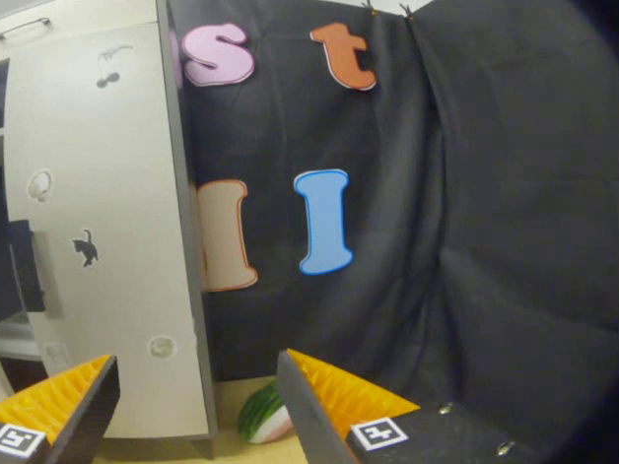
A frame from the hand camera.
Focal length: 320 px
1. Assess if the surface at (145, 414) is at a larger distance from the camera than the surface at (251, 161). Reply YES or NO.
NO
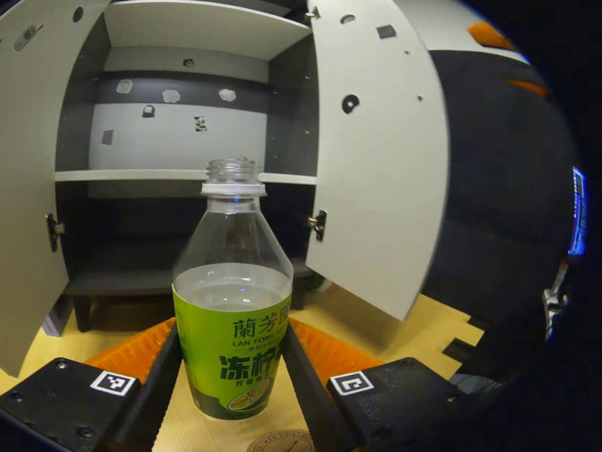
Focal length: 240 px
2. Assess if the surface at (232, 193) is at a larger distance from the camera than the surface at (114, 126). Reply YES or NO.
NO
